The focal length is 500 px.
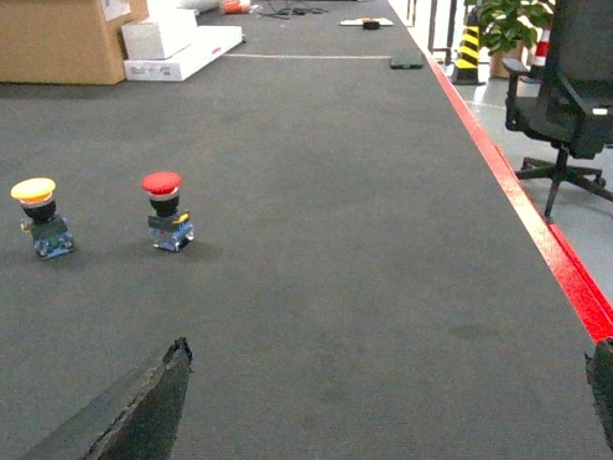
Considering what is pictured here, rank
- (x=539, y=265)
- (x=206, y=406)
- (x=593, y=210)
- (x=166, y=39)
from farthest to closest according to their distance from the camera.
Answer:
1. (x=593, y=210)
2. (x=166, y=39)
3. (x=539, y=265)
4. (x=206, y=406)

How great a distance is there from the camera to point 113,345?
42.1cm

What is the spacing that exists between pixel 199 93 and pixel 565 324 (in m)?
0.92

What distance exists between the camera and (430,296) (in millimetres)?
464

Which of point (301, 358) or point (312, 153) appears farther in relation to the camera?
point (312, 153)

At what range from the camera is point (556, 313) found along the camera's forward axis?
0.44 meters

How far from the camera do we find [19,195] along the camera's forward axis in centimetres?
50.2

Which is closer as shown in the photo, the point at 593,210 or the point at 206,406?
the point at 206,406

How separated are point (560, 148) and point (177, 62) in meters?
1.75

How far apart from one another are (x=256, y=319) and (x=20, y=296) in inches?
9.00

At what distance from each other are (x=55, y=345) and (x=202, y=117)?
24.69 inches

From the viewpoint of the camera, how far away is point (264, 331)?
428 millimetres

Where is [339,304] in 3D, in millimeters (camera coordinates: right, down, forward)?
(31, 69, 458)

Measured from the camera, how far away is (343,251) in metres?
0.54

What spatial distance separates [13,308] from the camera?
0.47m

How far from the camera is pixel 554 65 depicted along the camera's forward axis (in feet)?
6.24

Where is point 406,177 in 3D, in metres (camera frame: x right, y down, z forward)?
(0.146, -0.075, 0.716)
